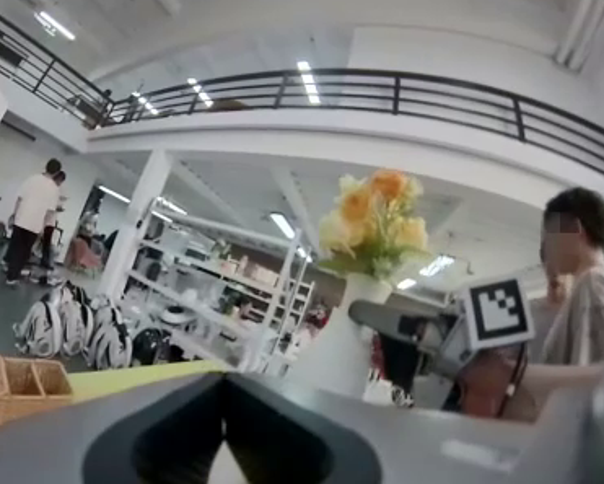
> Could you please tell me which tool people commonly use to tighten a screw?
A screwdriver.
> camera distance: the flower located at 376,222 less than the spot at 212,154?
yes
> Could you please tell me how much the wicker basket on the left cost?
I'm afraid the photo can't tell me its price.
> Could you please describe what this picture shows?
A gripper's dark jaws are in the foreground of a large indoor workspace, with orange and yellow flowers in a white vase, a device bearing a black-and-white square marker, white shelving, several bags on the floor, a few people, and a railed balcony above.
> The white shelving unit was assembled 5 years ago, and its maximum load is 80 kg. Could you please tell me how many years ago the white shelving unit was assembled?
5 years ago.
